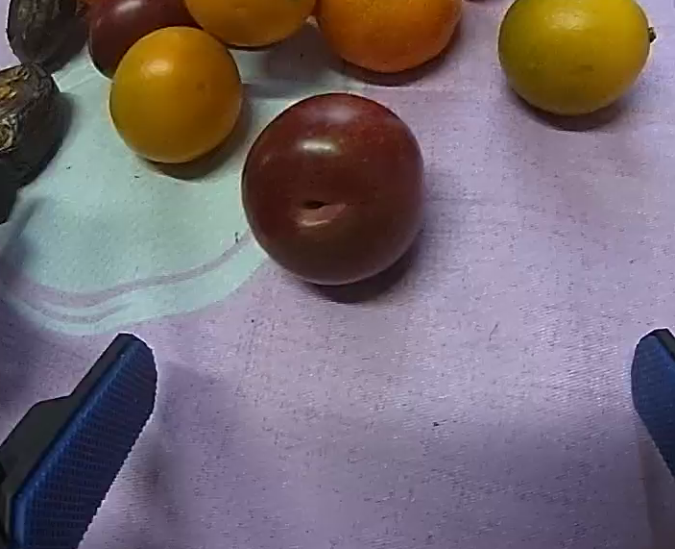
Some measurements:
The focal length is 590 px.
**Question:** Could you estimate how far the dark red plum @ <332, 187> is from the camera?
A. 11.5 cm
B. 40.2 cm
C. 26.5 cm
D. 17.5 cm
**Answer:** A.

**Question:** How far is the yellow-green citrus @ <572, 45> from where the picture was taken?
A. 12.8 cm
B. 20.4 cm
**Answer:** A.

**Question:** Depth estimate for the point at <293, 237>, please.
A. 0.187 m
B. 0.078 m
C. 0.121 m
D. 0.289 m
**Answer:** C.

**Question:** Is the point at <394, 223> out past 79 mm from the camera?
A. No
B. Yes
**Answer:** B.

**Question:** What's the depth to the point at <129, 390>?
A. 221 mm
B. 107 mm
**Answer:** B.

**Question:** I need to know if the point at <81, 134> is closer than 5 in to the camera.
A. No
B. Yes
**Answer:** A.

